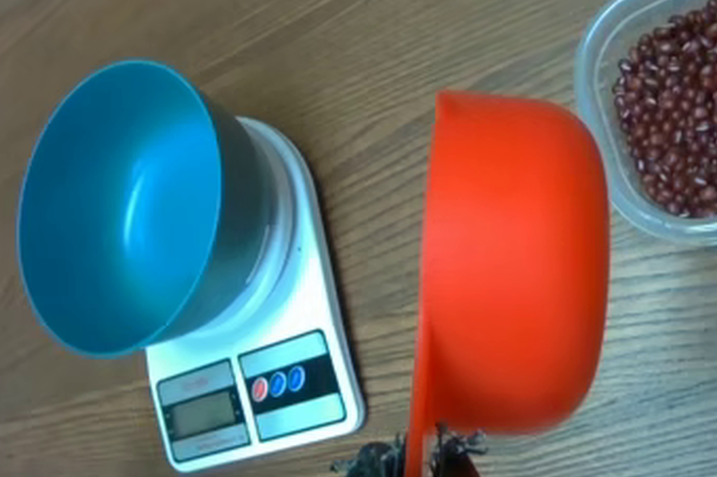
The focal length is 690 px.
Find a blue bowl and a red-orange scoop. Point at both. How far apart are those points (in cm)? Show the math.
Blue bowl: pixel (144, 198), depth ≈ 44.9 cm
Red-orange scoop: pixel (511, 305), depth ≈ 9.0 cm
Offset across the image ≈ 20.2 cm
Depth offset = 44.9 − 9.0 = 35.9 cm
Total distance = √(offset across the image² + depth offset²) = √(20.2² + 35.9²) = 41.2 cm
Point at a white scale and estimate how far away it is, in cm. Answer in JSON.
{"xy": [255, 389], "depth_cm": 42.0}
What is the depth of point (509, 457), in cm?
36.2
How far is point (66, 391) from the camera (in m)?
0.525
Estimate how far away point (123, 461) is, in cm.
48.9
